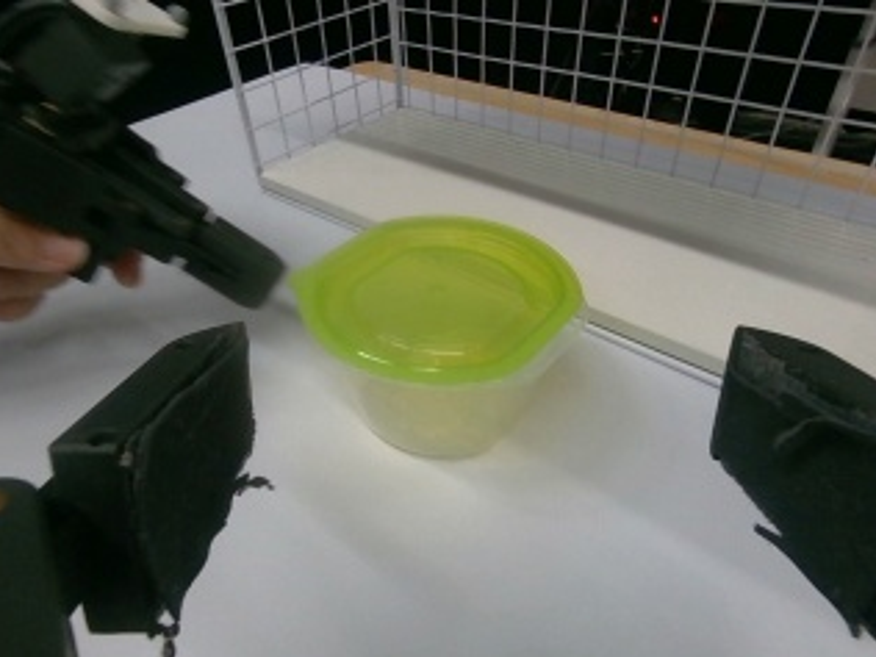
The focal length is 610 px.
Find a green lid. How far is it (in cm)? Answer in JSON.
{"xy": [439, 300], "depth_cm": 23.9}
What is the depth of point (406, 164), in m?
0.429
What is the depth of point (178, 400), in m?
0.071
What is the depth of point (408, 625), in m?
0.196
